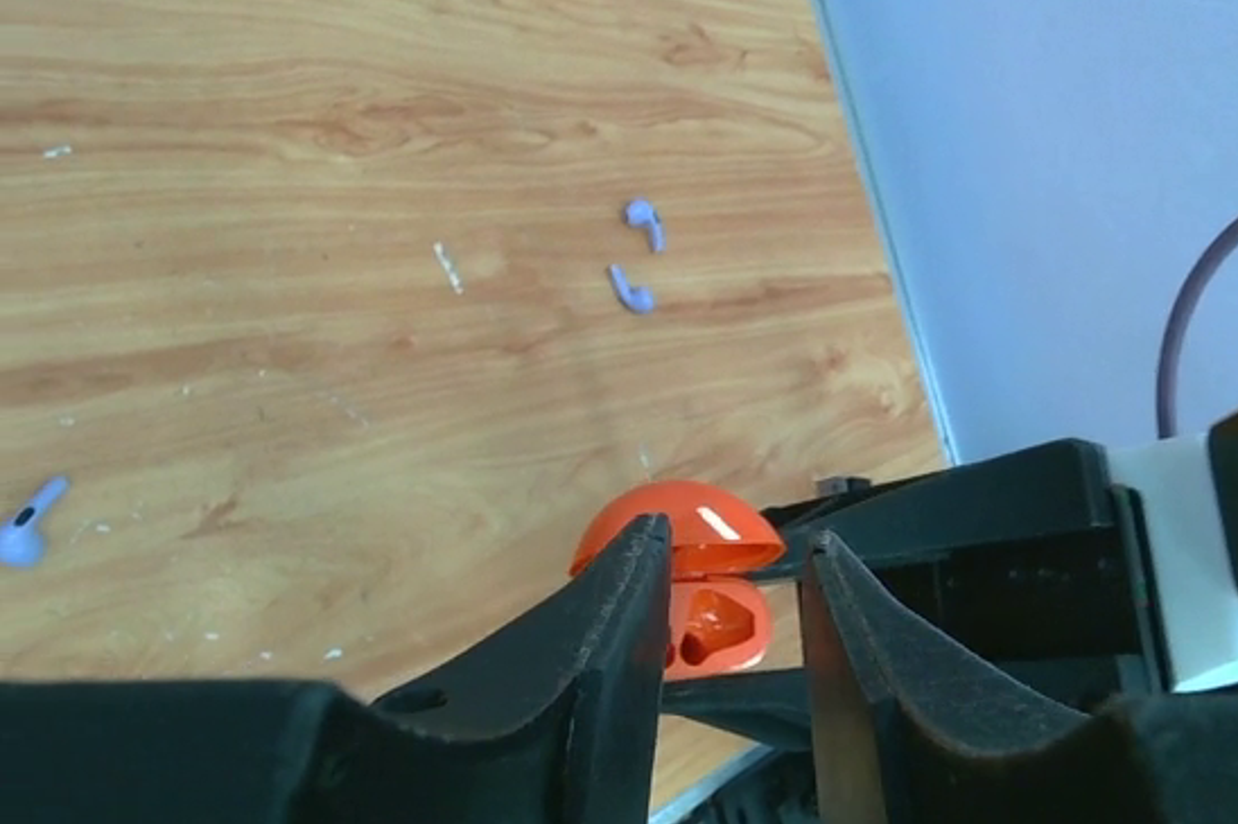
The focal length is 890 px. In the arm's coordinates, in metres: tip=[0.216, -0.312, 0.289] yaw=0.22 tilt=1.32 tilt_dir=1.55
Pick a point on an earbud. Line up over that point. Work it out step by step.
Earbud: at (21, 540)
Spot straight below the gripper: (242, 648)
Offset right in the image ≈ -0.077 m
Offset up in the image ≈ 0.027 m
Image right, in the arm's axes = (cos(yaw), sin(yaw)) = (cos(0.22), sin(0.22)) = (0.976, 0.218)
Image up, in the arm's axes = (-sin(yaw), cos(yaw)) = (-0.218, 0.976)
Move = offset right * image right + offset up * image up = -0.077 * (0.976, 0.218) + 0.027 * (-0.218, 0.976) = (-0.081, 0.010) m
Goal = tip + move = (0.216, -0.312) + (-0.081, 0.010) = (0.135, -0.302) m
Distance to move = sqrt((-0.081)^2 + 0.010^2) = 0.082 m
Lined up before the move (within 0.02 m)? 0.082 >= 0.02, so no
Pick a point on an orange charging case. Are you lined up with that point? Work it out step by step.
Orange charging case: at (724, 540)
Spot straight below the gripper: (242, 648)
Offset right in the image ≈ 0.018 m
Offset up in the image ≈ 0.008 m
Image right, in the arm's axes = (cos(yaw), sin(yaw)) = (cos(0.22), sin(0.22)) = (0.976, 0.218)
Image up, in the arm's axes = (-sin(yaw), cos(yaw)) = (-0.218, 0.976)
Move = offset right * image right + offset up * image up = 0.018 * (0.976, 0.218) + 0.008 * (-0.218, 0.976) = (0.016, 0.012) m
Goal = tip + move = (0.216, -0.312) + (0.016, 0.012) = (0.232, -0.300) m
Distance to move = sqrt(0.016^2 + 0.012^2) = 0.02000 m
Lined up (within 0.02 m)? 0.02000 >= 0.02, so no
